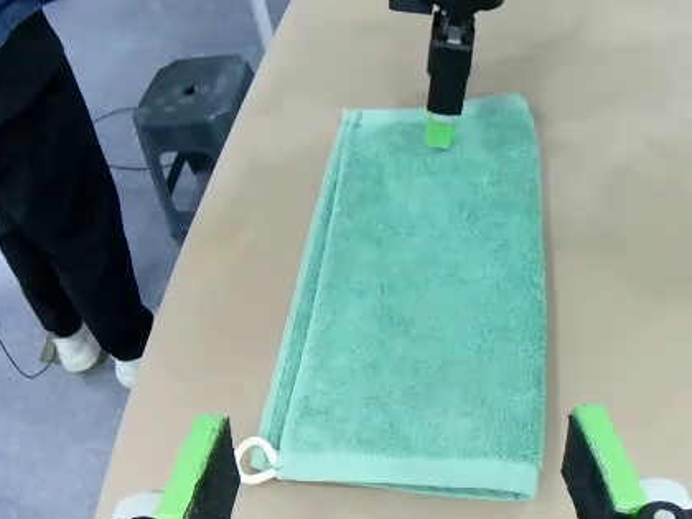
What distance separates pixel (x=264, y=475) from the camera? -> about 14.2 in
Who is nearer to the camera, pixel (x=40, y=42) or pixel (x=188, y=290)? -> pixel (x=188, y=290)
From this vantage point, how far off is pixel (x=621, y=35)? -> about 22.8 in
